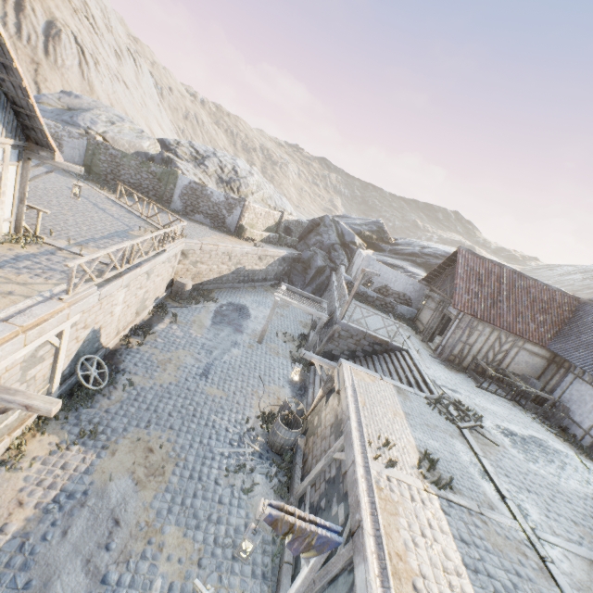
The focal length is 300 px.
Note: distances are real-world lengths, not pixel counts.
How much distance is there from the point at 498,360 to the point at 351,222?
78.1ft

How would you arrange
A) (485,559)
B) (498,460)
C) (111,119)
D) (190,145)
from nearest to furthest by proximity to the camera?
(485,559), (498,460), (111,119), (190,145)

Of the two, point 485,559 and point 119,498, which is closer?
point 485,559

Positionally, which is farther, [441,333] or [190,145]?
[190,145]

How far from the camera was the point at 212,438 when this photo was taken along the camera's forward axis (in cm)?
982

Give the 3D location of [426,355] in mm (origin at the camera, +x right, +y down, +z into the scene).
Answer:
(7114, 3215, 16203)

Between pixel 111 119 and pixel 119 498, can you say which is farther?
pixel 111 119

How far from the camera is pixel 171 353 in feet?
42.8

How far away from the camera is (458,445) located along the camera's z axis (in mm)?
9156

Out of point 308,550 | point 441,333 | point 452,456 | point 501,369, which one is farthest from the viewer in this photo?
point 441,333

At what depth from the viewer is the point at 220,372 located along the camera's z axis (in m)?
13.2

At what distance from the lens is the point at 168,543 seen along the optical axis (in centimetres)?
676

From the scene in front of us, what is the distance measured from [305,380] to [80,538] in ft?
34.2

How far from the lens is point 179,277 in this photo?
18188mm

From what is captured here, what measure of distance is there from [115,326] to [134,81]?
83.1 meters

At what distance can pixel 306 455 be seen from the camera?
991 cm

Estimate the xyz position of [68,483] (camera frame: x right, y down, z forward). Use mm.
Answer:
(-5437, 4445, 7059)

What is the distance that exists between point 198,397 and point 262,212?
20.1 metres

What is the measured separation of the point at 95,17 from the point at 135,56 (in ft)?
39.6

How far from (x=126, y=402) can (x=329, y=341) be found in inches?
386

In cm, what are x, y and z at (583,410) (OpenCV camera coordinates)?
(1302, 515, 1346)

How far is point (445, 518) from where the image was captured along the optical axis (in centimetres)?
626

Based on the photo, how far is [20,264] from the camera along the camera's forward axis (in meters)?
8.64
